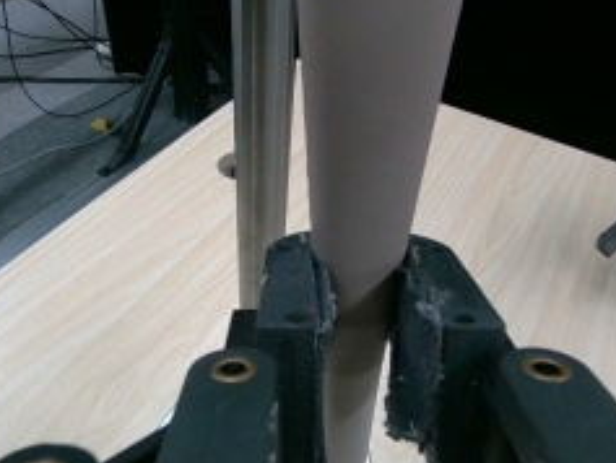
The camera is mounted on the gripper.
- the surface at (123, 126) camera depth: 148.6 centimetres
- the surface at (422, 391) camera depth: 8.5 centimetres
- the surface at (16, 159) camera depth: 138.1 centimetres
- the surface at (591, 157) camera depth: 61.9 centimetres
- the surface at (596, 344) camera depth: 44.2 centimetres
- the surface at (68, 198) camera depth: 130.2 centimetres
